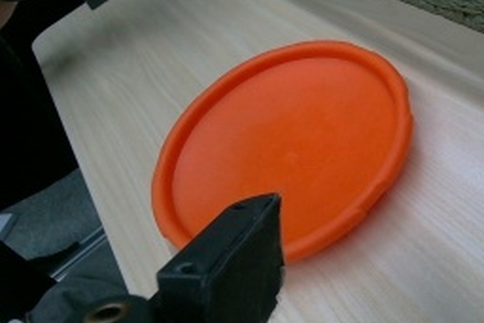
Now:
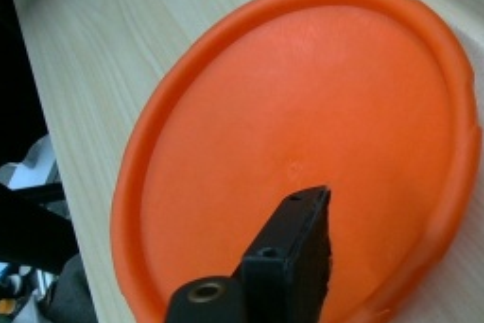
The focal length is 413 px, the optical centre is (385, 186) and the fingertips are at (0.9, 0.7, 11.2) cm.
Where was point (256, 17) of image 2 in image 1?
[258, 67]
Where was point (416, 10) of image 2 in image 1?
[373, 55]
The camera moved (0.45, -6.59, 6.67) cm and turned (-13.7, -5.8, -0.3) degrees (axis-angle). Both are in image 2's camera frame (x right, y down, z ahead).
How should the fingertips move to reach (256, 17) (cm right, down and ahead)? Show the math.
Match in image 1: (258, 67)
Lens distortion: small
Corrected for the turn = (258, 67) rotated by (13.7, 5.8, 0.3) degrees = (293, -46)
Shift in y = -46 − 17 = -63 px
Pixels from centre = -46 − 186 = -232 px
Depth = (focal length × move down − pixels from centre × move ahead) ÷ shift = (413 × (-6.59) − (-232) × 6.67) ÷ (-63) = (-2721.67 − (-1547.44)) ÷ (-63) = -1174.23 ÷ (-63) = 18.6 cm
Right of the camera = (x − centre x) × depth ÷ focal length = (256 − 385) × 18.6 ÷ 413 = -5.8 cm
Down from the camera = (y − centre y) × depth ÷ focal length = (17 − 186) × 18.6 ÷ 413 = -7.6 cm
From the fingertips = (right, down, depth) − fingertips = (-5.8, -7.6, 18.6) − (0.9, 0.7, 11.2) = (-6.7, -8.3, 7.4) cm
Would closing now pinch that exact spot? no
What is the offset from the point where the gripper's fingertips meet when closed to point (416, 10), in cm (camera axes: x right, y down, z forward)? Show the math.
Match in image 1: (373, 55)
Lens distortion: small
Corrected for the turn = (373, 55) rotated by (13.7, 5.8, 0.3) degrees = (417, -66)
Shift in y = -66 − 10 = -76 px
Pixels from centre = -66 − 186 = -252 px
Depth = (focal length × move down − pixels from centre × move ahead) ÷ shift = (413 × (-6.59) − (-252) × 6.67) ÷ (-76) = (-2721.67 − (-1680.84)) ÷ (-76) = -1040.83 ÷ (-76) = 13.7 cm
Right of the camera = (x − centre x) × depth ÷ focal length = (416 − 385) × 13.7 ÷ 413 = 1.0 cm
Down from the camera = (y − centre y) × depth ÷ focal length = (10 − 186) × 13.7 ÷ 413 = -5.8 cm
From the fingertips = (right, down, depth) − fingertips = (1.0, -5.8, 13.7) − (0.9, 0.7, 11.2) = (0.1, -6.5, 2.5) cm
Would closing now pinch that exact spot? no
